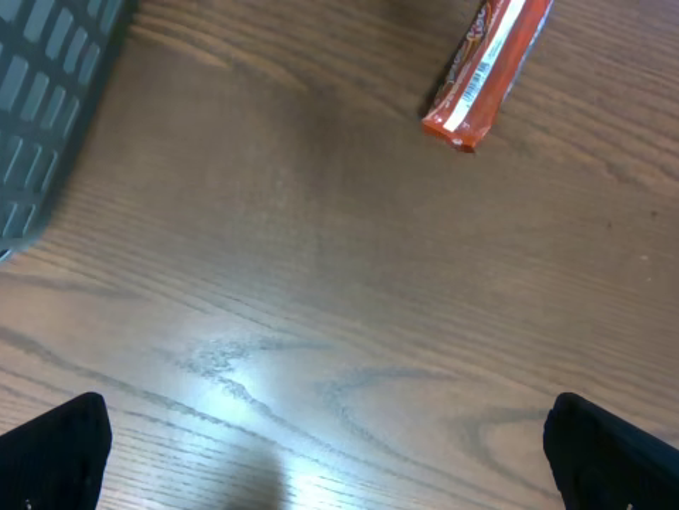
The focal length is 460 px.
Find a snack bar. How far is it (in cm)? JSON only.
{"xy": [485, 71], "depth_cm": 32.6}
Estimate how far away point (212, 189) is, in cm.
34.5
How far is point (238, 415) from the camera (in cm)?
35.0
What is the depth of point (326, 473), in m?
0.355
